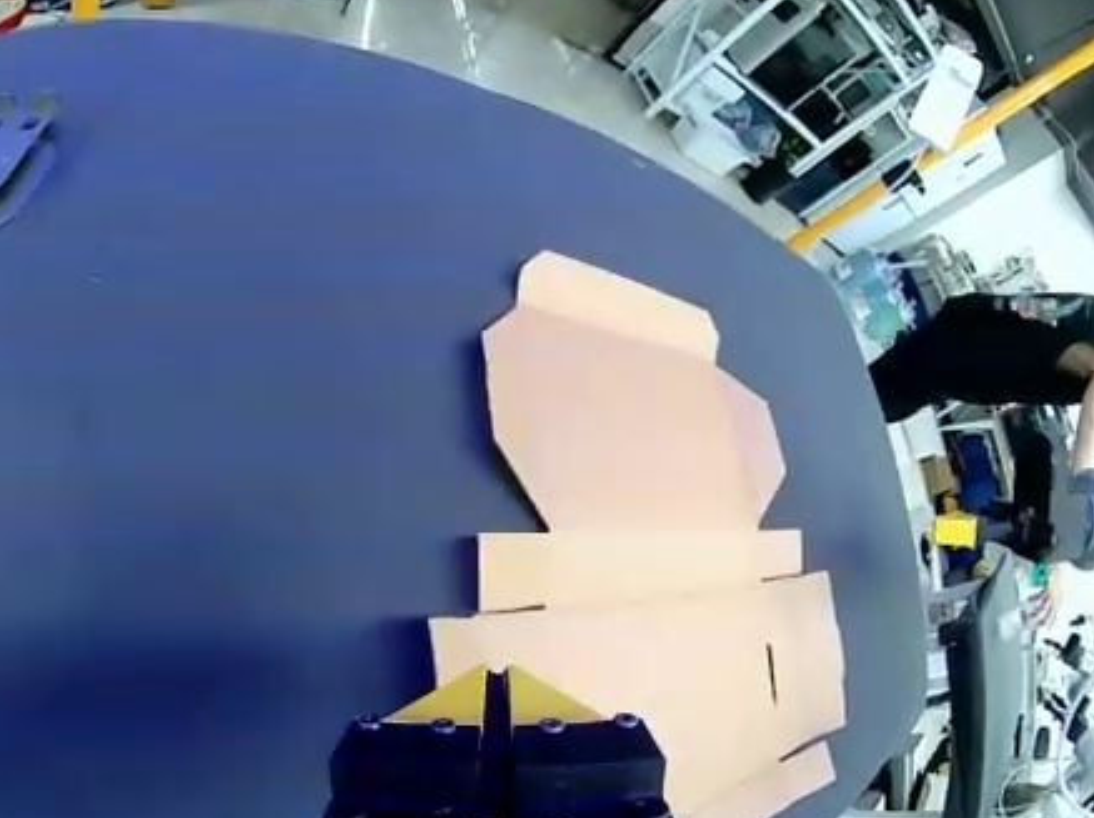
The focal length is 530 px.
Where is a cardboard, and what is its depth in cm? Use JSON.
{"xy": [592, 566], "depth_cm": 27.2}
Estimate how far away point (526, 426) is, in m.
0.276
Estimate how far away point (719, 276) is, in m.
0.458
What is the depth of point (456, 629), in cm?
22.4
